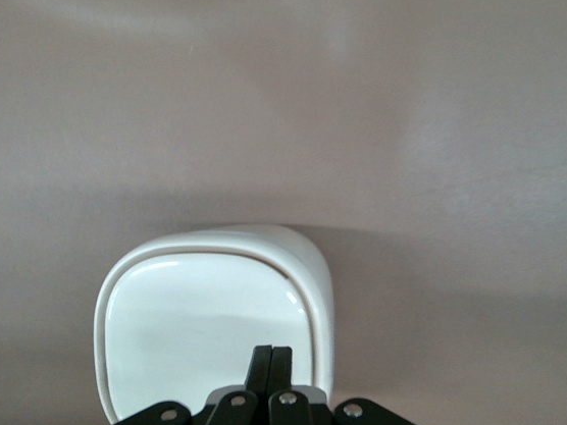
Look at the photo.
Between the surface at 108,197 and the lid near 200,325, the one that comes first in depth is the lid near 200,325.
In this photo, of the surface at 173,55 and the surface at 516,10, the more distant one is the surface at 173,55.
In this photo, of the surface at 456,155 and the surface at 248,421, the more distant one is the surface at 456,155.
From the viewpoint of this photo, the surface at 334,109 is thirty-three centimetres away.
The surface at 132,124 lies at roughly thirty-six centimetres from the camera.
